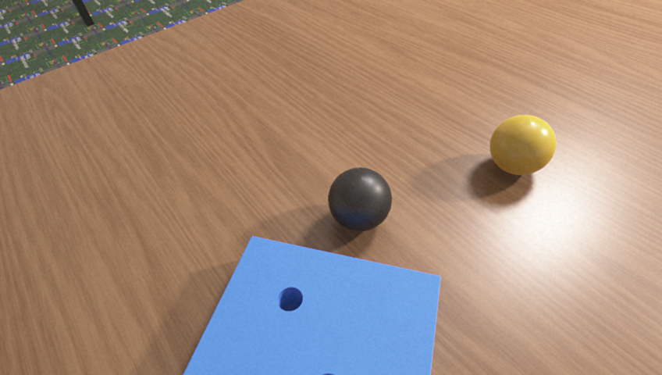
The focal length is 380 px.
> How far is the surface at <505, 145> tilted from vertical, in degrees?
25 degrees
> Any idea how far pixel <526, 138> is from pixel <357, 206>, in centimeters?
12.8 cm
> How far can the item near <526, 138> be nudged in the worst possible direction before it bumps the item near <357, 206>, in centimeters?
8.6 cm
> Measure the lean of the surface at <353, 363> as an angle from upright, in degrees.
90 degrees
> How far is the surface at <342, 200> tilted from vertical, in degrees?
39 degrees
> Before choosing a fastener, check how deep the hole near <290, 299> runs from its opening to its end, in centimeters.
2.0 cm
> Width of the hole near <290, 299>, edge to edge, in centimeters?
1.4 cm
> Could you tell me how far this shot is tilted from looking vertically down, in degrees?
42 degrees
